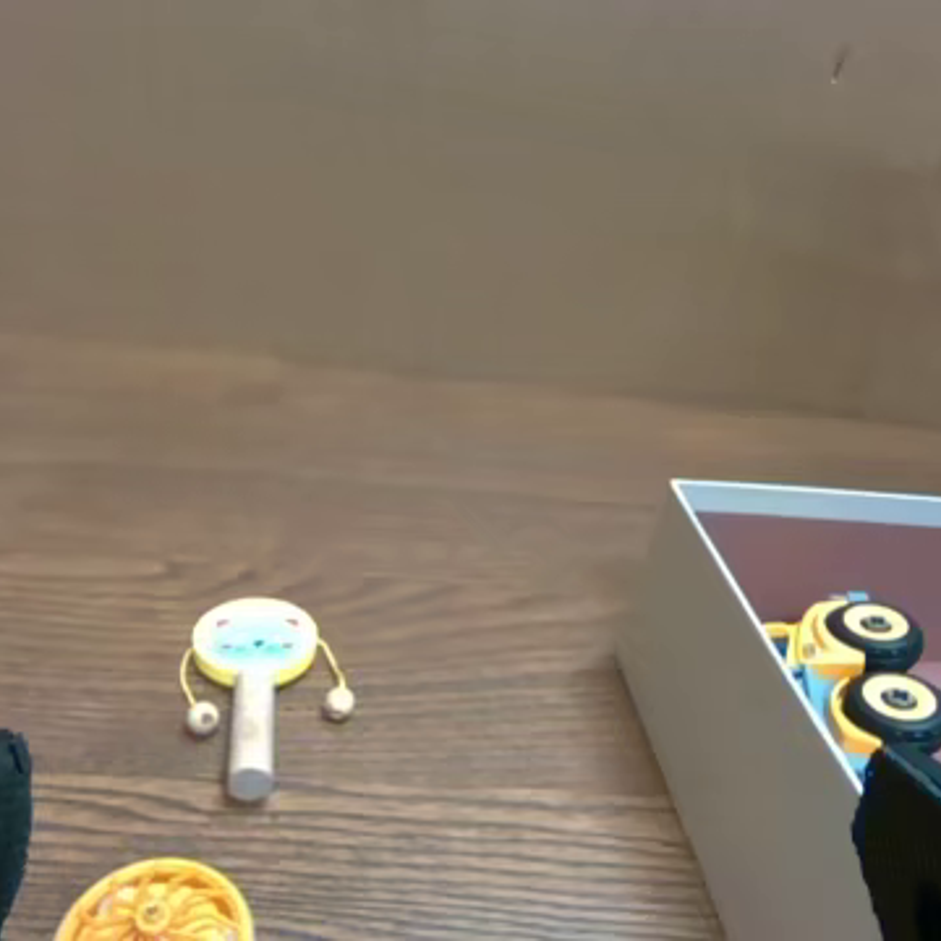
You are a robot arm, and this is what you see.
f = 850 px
<question>the move, not forward, that aims the claw at the round yellow lattice toy seen at (x=165, y=900)? A rough figure will do. Say it as you would aloud.</question>
<answer>left eight centimetres, then down thirteen centimetres</answer>
<question>With 9 centimetres more along my pointing direction, would I still be short of the wooden handle? Answer yes or no.</question>
<answer>yes</answer>
<question>How much left-right adjustment before the fingers are lined up with the wooden handle? A rough figure will do. Say it as you would aloud.</question>
<answer>left seven centimetres</answer>
